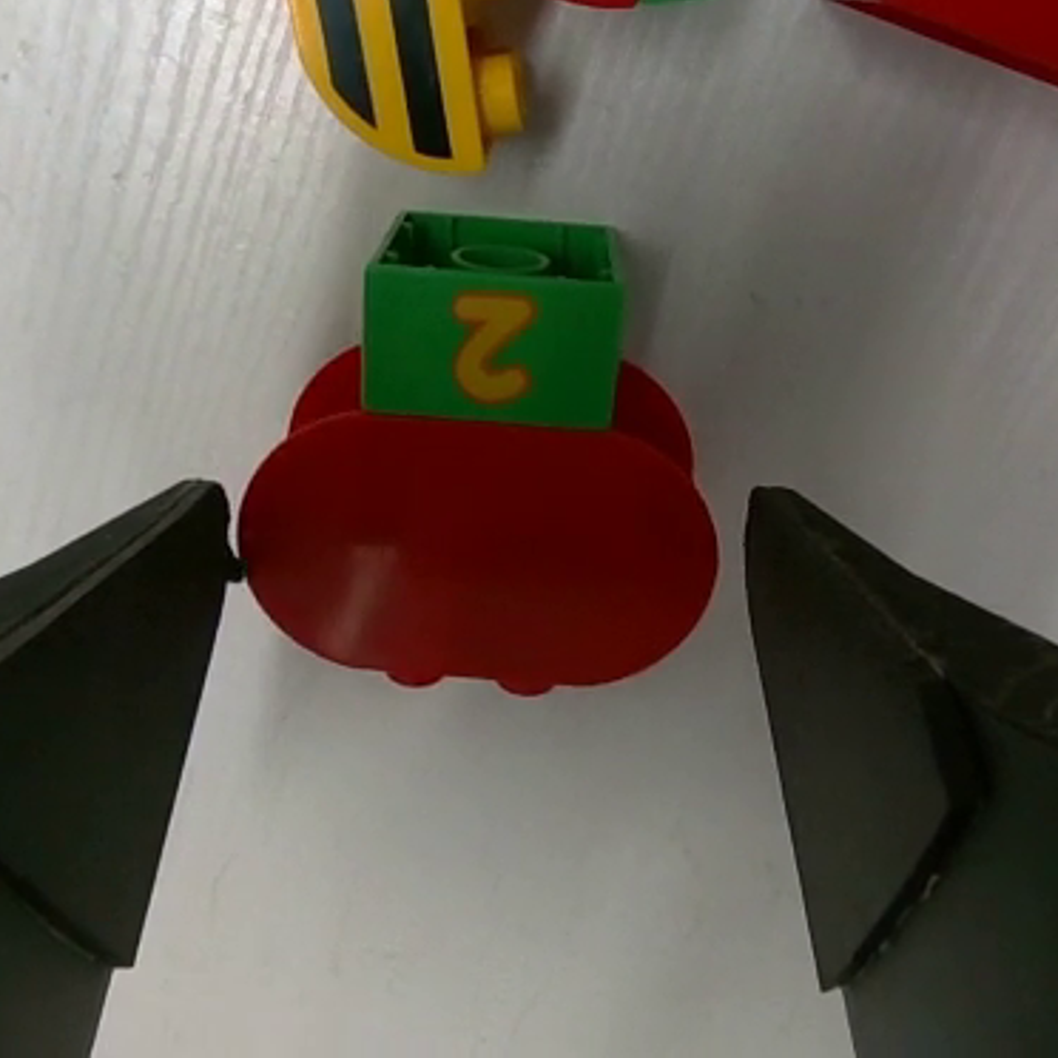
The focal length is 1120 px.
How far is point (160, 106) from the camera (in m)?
0.158
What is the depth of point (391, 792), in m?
0.199
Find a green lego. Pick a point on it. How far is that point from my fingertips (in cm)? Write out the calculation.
Where the fingertips would meet: pixel (481, 512), depth ~ 14.9 cm
Green lego: pixel (496, 317), depth ~ 13.5 cm
Ahead = object depth - fingertip depth = 13.5 - 14.9 = -1.4 cm
Right of the fingertips ~ 0.2 cm
Down from the fingertips ~ -2.5 cm
Total distance = sqrt(ahead**2 + right**2 + down**2) = sqrt((-1.4)**2 + 0.2**2 + (-2.5)**2) = 2.9 cm
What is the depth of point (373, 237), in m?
0.164
